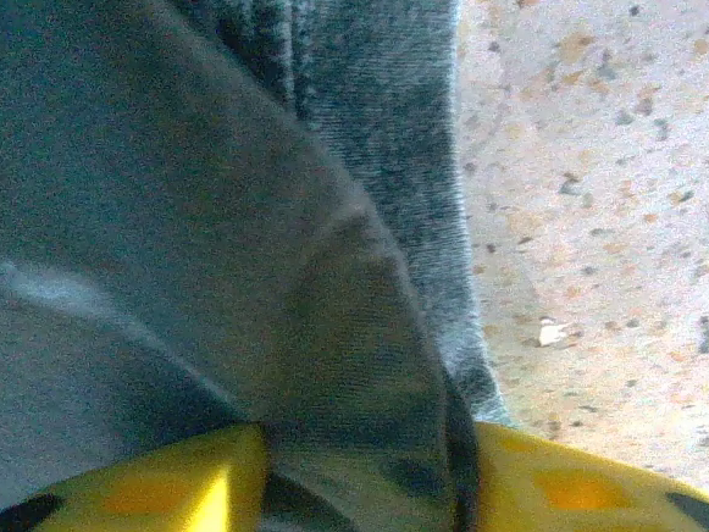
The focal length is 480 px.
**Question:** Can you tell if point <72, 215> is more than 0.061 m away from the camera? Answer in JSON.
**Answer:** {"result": true}

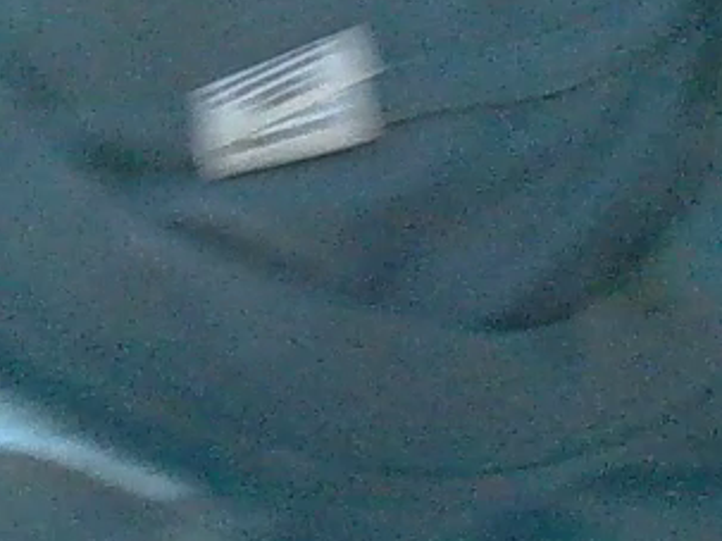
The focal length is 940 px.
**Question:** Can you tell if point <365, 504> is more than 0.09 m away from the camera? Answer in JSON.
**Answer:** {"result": true}

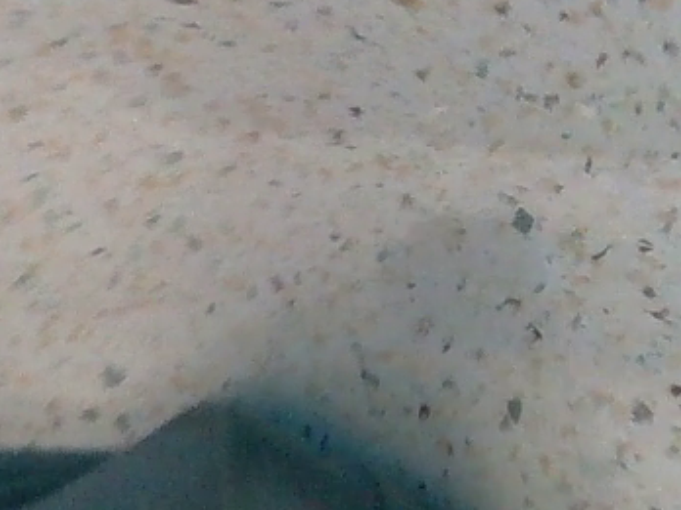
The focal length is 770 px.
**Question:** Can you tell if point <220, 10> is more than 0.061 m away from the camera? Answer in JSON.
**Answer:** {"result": true}

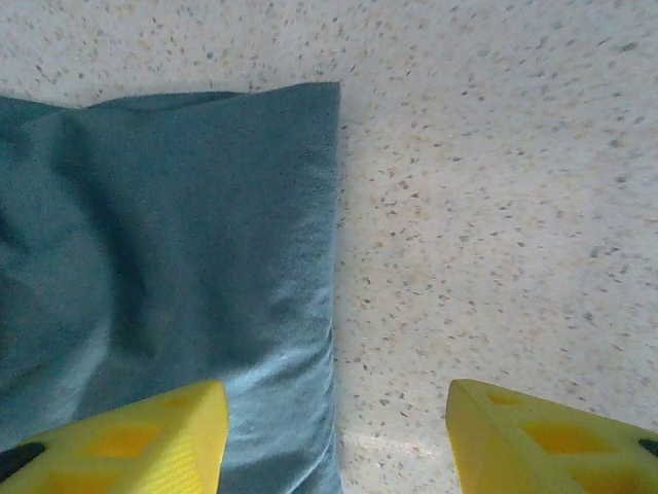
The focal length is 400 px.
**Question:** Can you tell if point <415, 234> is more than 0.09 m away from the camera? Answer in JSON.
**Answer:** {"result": true}

